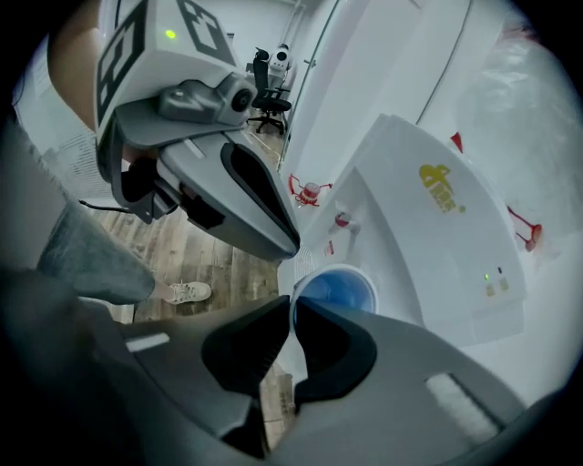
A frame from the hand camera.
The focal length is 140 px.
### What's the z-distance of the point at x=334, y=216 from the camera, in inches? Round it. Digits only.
12

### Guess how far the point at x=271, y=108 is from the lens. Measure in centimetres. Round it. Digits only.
156

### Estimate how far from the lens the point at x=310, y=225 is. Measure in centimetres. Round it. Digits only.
37

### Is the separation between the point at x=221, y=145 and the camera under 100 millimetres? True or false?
true

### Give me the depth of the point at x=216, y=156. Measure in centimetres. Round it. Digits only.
6

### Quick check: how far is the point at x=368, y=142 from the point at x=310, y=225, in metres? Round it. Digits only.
0.24

